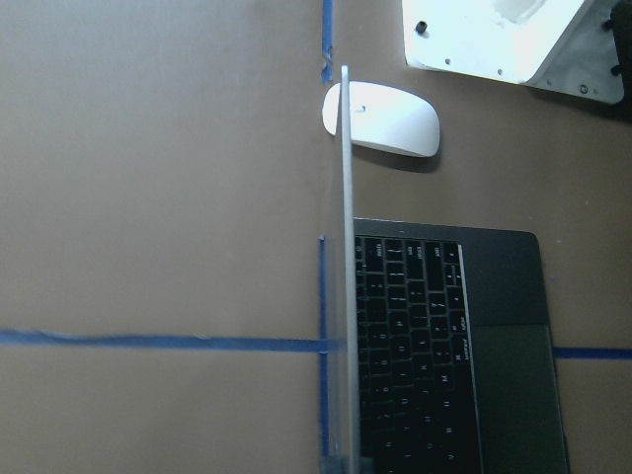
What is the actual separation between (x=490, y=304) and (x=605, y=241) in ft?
0.536

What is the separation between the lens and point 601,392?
41.3cm

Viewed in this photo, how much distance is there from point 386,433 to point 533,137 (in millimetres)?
326

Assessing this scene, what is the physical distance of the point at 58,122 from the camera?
1.162 feet

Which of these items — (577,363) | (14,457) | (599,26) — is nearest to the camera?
(14,457)

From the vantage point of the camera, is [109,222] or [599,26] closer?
[109,222]

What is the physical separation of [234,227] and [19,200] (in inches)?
6.14

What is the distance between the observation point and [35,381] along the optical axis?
0.309m

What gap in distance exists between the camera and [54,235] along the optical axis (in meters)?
0.334

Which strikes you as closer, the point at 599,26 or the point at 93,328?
the point at 93,328

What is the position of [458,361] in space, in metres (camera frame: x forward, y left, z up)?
(0.370, -0.114, -0.098)

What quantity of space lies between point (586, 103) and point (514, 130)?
0.105 m

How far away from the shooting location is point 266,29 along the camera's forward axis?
422 millimetres

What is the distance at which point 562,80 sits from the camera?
0.487 m

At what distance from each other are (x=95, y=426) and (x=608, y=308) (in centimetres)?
45.2

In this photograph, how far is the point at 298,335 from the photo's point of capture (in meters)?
0.360

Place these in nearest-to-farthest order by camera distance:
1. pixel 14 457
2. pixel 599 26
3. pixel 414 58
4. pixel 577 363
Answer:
pixel 14 457 → pixel 577 363 → pixel 414 58 → pixel 599 26

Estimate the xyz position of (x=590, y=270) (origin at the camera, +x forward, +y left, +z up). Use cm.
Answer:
(44.4, -26.5, -2.9)

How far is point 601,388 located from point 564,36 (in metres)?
0.328

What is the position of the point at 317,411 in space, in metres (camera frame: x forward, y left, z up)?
(0.349, -0.001, -0.130)

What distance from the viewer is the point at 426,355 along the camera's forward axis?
0.364 m

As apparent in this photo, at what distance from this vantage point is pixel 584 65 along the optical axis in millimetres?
495
